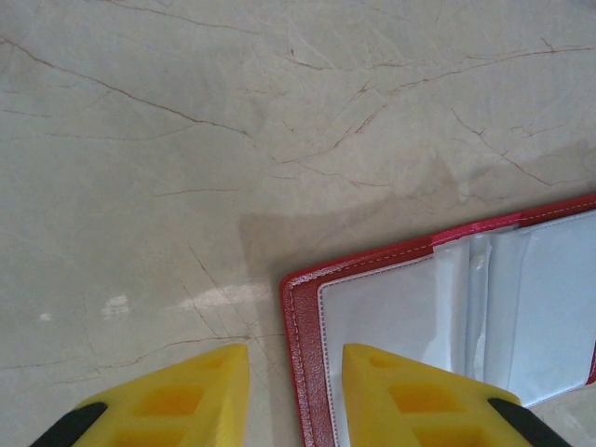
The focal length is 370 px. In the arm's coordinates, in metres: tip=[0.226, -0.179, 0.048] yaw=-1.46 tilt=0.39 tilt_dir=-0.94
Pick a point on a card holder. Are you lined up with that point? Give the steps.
Card holder: pixel (447, 307)
Going straight down, the gripper lands at: (261, 305)
Error right in the image ≈ 0.069 m
Error up in the image ≈ -0.010 m
Image right, in the arm's axes = (cos(yaw), sin(yaw)) = (cos(-1.46), sin(-1.46)) = (0.111, -0.994)
Image up, in the arm's axes = (-sin(yaw), cos(yaw)) = (0.994, 0.111)
Move = error right · image right + error up · image up = 0.069 · (0.111, -0.994) + (-0.010) · (0.994, 0.111) = (-0.002, -0.070) m
Goal = tip + move = (0.226, -0.179) + (-0.002, -0.070) = (0.224, -0.249) m
Length of the move = √((-0.002)² + (-0.070)²) = 0.070 m
Lined up (within 0.02 m)? 0.070 ≥ 0.02, so no
